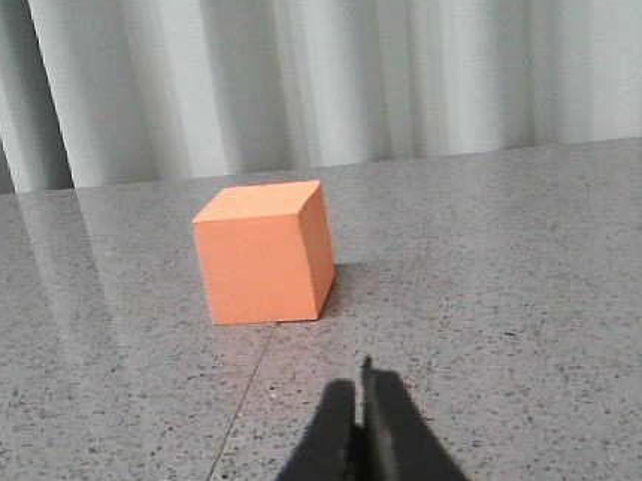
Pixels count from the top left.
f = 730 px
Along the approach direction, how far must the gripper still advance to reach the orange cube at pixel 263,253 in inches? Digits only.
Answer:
10
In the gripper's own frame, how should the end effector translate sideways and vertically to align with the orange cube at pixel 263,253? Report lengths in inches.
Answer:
left by 2, down by 3
